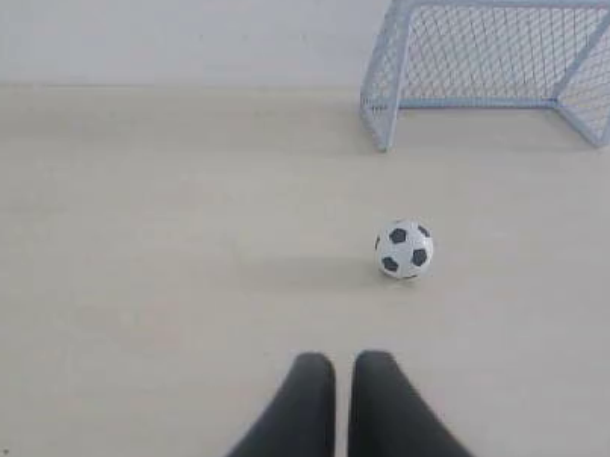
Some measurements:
Camera distance of the spot at [574, 168]? Use meters. Tell me briefly.
It's roughly 0.595m from the lens.
How much distance lies between the ball at pixel [404, 250] and the goal at pixel [507, 61], point to point? Use meters. Tell me briefly.
About 0.324m, straight-line.
Please report how much more distance separates the camera from the goal at pixel [507, 61] than from the ball at pixel [404, 250]. Use meters. Tell me briefly.
0.247m behind.
Need depth of the spot at [24, 150] from the camera. Use meters. Tell me briefly.
I'd say 0.560m.
